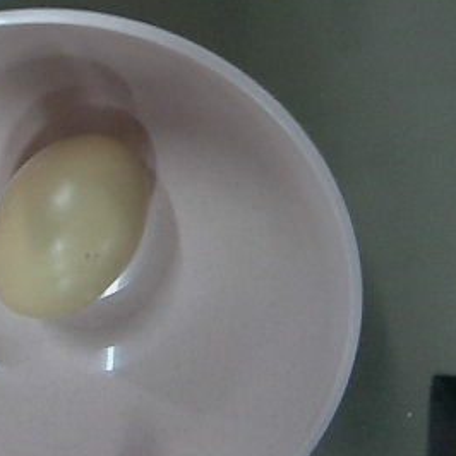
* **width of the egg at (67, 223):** 4cm
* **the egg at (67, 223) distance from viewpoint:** 22cm
